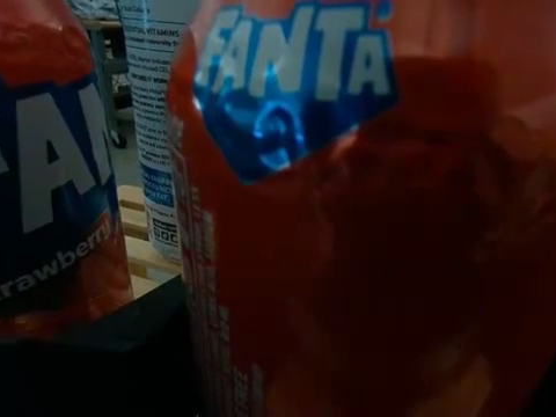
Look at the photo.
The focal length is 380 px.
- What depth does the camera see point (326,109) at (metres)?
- 0.048 m
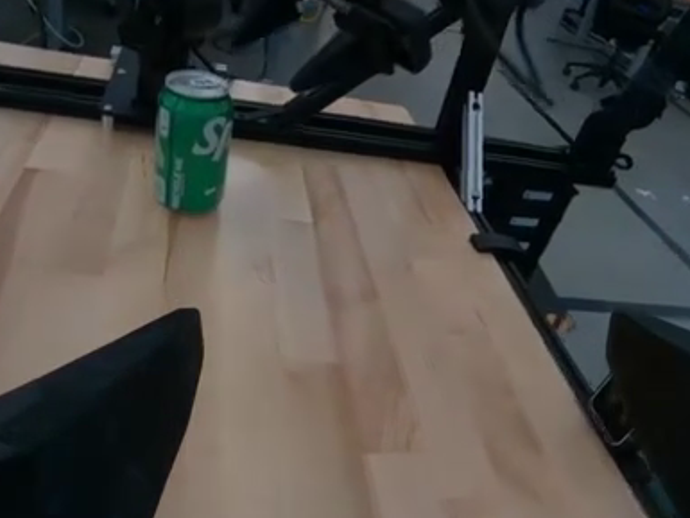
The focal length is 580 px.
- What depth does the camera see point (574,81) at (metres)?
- 4.567 m
